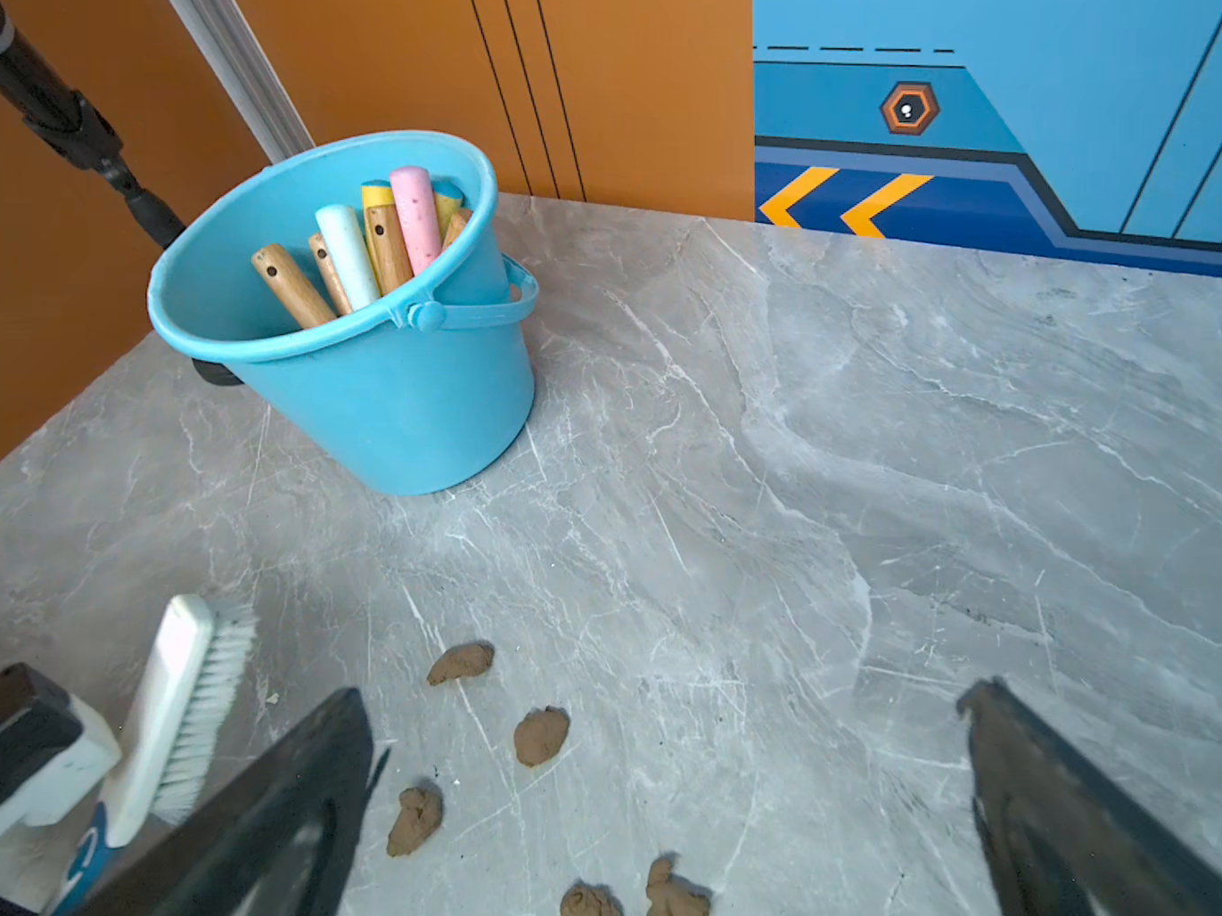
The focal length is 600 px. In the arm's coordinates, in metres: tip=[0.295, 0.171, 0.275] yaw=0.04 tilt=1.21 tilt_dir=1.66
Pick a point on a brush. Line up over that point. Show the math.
Brush: at (170, 690)
Going straight down, the gripper lands at: (742, 890)
Gap right in the picture ≈ -0.227 m
Gap up in the picture ≈ 0.050 m
Picture right, in the arm's axes = (cos(yaw), sin(yaw)) = (cos(0.04), sin(0.04)) = (0.999, 0.040)
Picture up, in the arm's axes = (-sin(yaw), cos(yaw)) = (-0.040, 0.999)
Move = gap right × picture right + gap up × picture up = -0.227 × (0.999, 0.040) + 0.050 × (-0.040, 0.999) = (-0.229, 0.041) m
Target = tip + move = (0.295, 0.171) + (-0.229, 0.041) = (0.066, 0.212) m
Distance to move = √((-0.229)² + 0.041²) = 0.233 m
Already lined up (within 0.02 m)? 0.233 ≥ 0.02, so no
